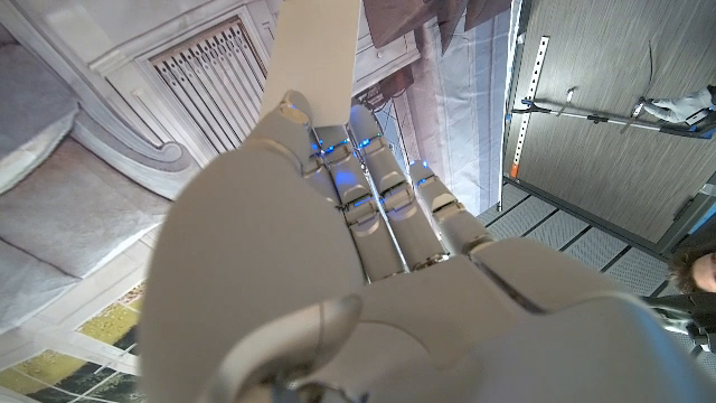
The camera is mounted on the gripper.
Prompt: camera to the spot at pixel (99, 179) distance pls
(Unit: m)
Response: 0.386

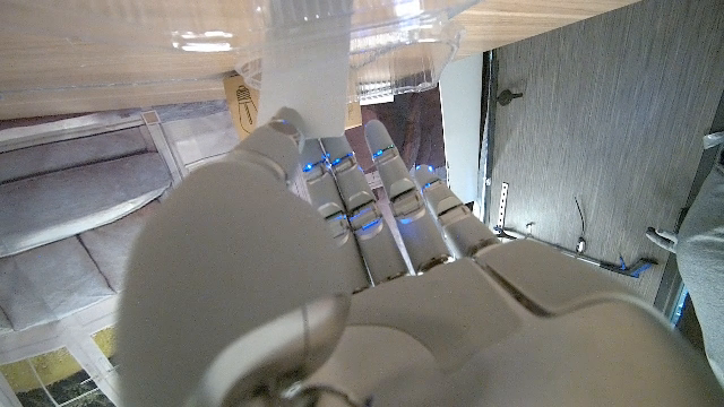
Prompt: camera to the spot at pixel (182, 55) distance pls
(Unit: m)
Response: 0.249

